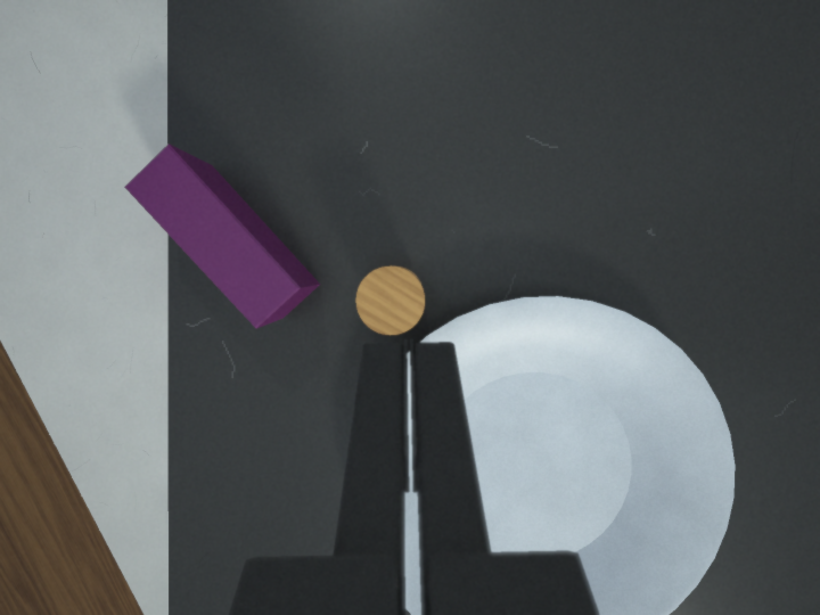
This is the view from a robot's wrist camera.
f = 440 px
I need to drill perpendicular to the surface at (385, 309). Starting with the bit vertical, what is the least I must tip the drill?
approximately 0°
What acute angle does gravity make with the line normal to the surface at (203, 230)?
approximately 0°
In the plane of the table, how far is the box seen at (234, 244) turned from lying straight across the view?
approximately 48°
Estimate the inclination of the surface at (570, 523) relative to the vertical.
approximately 90°
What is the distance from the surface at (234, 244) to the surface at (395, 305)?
approximately 6.3 centimeters
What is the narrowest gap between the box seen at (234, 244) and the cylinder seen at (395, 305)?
approximately 2.2 centimeters
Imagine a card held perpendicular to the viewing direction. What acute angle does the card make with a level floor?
approximately 5°
